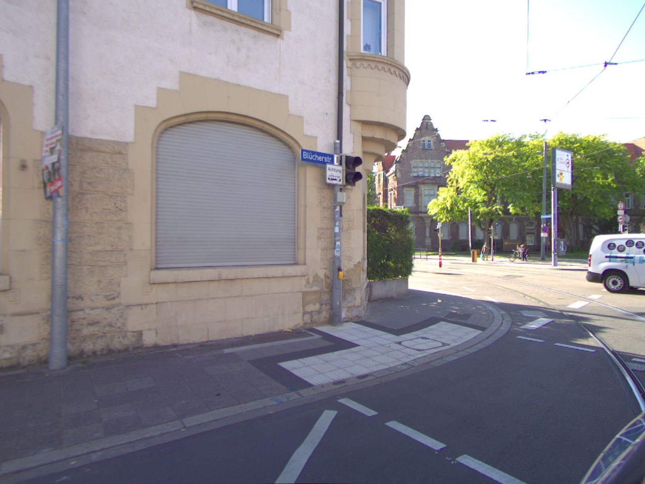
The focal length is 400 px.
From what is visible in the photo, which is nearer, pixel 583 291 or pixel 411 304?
pixel 411 304

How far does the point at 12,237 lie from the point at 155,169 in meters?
1.98

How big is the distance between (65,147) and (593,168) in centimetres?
4602

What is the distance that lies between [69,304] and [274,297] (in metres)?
3.03

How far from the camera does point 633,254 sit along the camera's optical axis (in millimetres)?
12549

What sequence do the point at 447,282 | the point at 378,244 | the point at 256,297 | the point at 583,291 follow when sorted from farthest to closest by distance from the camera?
the point at 447,282
the point at 583,291
the point at 378,244
the point at 256,297

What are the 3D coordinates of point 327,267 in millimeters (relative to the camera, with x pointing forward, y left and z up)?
(7538, -103, -460)

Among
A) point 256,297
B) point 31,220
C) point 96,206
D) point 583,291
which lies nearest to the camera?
point 31,220

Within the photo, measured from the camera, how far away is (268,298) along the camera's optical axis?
6786 millimetres

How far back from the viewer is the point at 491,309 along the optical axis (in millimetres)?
9400

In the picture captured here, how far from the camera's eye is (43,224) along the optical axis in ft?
16.1

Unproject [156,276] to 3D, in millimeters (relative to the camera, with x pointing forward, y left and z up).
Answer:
(5693, 2393, -483)

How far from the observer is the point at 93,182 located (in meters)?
5.25

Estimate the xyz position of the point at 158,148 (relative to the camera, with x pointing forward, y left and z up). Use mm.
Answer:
(5917, 2474, 1353)

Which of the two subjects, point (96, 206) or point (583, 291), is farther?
point (583, 291)

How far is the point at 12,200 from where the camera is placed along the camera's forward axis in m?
4.78

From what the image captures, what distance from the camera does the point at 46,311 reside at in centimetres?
494

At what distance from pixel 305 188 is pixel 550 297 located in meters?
8.21

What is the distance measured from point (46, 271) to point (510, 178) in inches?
1674

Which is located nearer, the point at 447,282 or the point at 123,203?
the point at 123,203

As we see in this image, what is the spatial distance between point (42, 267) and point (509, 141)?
45949 millimetres

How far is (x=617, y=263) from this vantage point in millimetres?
12859

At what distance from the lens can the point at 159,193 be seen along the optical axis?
597 centimetres
